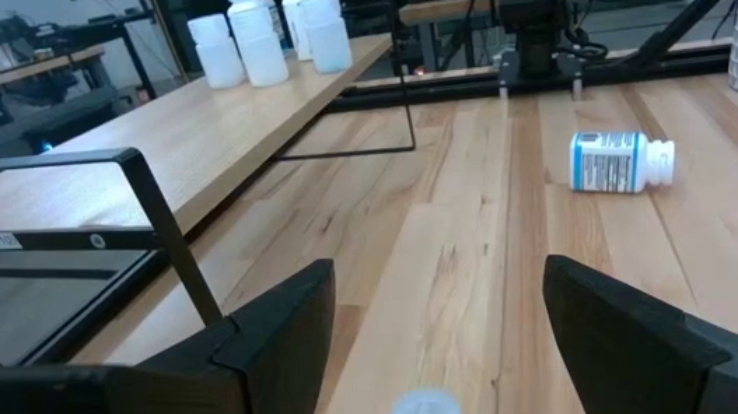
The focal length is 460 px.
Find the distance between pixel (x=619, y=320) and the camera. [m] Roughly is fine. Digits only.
0.07
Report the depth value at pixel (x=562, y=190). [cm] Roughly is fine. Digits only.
42
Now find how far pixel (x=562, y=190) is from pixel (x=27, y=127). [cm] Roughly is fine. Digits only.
333
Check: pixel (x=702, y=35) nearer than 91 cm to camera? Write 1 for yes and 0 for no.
1
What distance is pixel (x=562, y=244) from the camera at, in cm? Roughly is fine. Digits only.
36
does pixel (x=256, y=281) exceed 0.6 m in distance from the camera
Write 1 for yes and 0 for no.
0
